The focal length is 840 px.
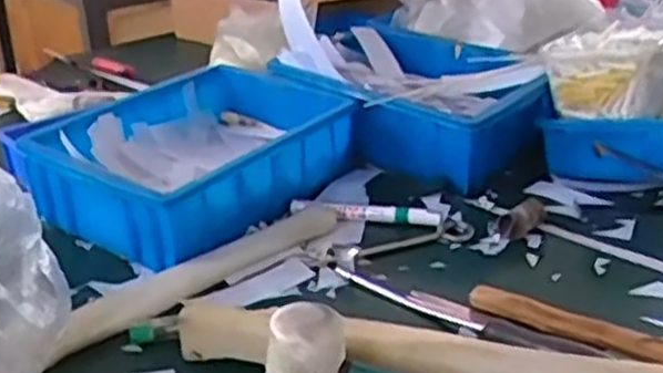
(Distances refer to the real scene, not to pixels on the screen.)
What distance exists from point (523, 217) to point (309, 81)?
0.261 metres

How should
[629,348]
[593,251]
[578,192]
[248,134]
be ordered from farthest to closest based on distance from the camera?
1. [248,134]
2. [578,192]
3. [593,251]
4. [629,348]

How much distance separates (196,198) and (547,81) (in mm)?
354

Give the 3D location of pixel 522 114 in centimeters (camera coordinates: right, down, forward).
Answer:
(18.4, -6.9, 81.3)

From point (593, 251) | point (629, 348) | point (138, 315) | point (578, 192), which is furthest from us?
point (578, 192)

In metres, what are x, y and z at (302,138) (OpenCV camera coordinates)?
(-0.027, -0.044, 0.773)

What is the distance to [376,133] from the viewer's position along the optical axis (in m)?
0.814

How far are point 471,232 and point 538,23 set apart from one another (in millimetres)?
293

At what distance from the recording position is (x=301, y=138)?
771 mm

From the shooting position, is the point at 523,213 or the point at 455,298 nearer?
the point at 455,298

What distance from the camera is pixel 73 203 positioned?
0.721m

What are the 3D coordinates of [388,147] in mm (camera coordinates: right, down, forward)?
(55, -38, 817)

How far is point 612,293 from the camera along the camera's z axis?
65.6 centimetres

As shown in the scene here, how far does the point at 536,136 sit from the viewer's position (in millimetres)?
825

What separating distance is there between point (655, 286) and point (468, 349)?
208mm

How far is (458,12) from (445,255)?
1.177 ft

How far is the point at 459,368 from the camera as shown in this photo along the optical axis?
524 mm

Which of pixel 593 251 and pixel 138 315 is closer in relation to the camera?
pixel 138 315

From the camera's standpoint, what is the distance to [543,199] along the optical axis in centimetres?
78.9

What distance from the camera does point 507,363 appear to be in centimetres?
52.5

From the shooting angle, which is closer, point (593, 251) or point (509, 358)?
point (509, 358)

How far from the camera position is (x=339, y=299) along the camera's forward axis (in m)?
0.663

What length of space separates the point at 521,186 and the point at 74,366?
46.0 cm
